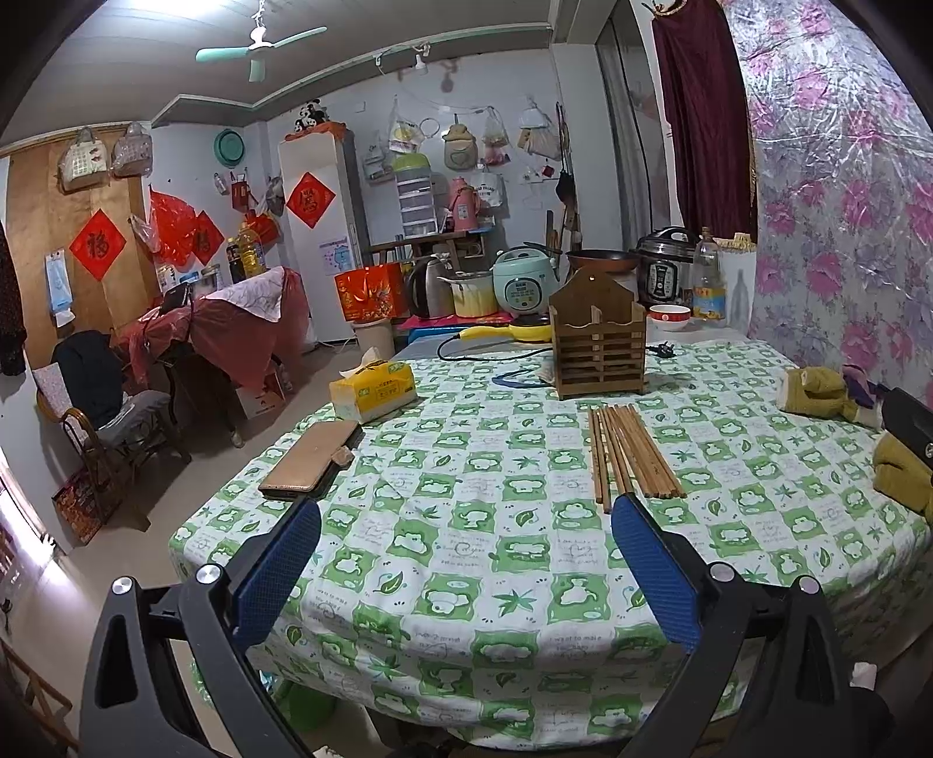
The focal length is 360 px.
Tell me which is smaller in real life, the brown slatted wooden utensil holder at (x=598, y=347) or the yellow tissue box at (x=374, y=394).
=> yellow tissue box
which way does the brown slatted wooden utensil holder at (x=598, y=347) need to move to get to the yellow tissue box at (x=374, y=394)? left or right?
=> left
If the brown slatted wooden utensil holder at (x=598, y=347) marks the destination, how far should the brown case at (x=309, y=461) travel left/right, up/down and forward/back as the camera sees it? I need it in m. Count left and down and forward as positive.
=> (-0.393, -0.155, +0.104)
